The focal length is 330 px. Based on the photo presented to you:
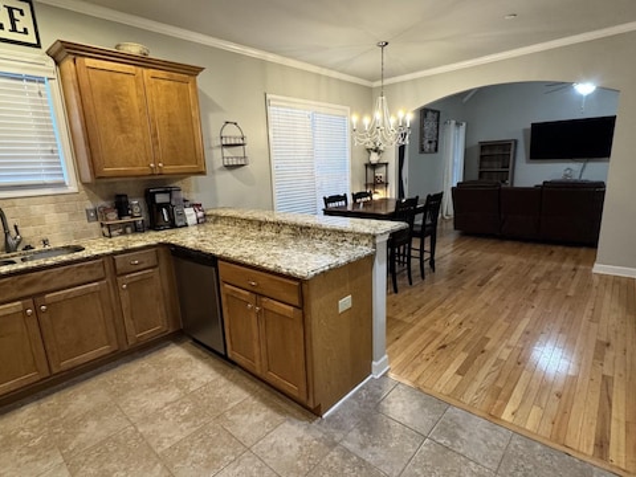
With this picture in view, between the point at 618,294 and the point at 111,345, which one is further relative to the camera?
the point at 618,294

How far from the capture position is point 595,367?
2337 mm

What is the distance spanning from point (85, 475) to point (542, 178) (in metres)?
9.07

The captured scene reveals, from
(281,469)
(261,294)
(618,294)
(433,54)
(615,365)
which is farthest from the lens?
(433,54)

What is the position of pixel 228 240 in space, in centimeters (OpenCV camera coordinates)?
(-69, 1, 254)

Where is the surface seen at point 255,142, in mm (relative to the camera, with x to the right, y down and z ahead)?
(-736, -1112, 3846)

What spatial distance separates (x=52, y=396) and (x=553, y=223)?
6363 millimetres

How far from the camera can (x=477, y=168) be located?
859 centimetres

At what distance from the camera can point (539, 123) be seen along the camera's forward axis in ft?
24.6

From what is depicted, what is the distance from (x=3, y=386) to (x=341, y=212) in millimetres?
3247

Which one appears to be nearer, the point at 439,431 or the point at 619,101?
the point at 439,431

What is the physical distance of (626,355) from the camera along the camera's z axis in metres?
2.46

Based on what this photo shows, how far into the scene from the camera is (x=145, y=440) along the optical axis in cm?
179

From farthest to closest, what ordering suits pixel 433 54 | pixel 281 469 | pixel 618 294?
pixel 433 54 → pixel 618 294 → pixel 281 469

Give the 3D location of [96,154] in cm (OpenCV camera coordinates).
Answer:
(-163, -62, 240)

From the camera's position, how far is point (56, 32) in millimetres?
2438

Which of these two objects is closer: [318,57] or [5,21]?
[5,21]

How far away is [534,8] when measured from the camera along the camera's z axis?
3.01 metres

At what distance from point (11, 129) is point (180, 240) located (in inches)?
55.5

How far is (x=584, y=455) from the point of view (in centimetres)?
166

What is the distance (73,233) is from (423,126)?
6488 mm

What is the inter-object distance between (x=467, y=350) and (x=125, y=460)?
2.31 metres

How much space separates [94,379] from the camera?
2.31 metres
